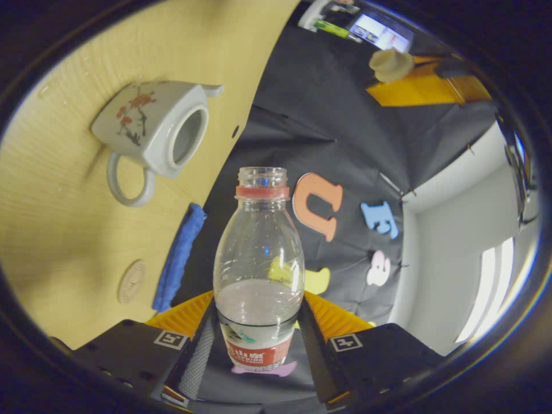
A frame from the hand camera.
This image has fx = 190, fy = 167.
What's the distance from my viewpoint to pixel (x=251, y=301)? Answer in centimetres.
about 9.3 centimeters
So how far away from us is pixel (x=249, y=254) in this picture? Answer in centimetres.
about 9.7 centimeters
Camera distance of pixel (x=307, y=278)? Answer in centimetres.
about 75.9 centimeters
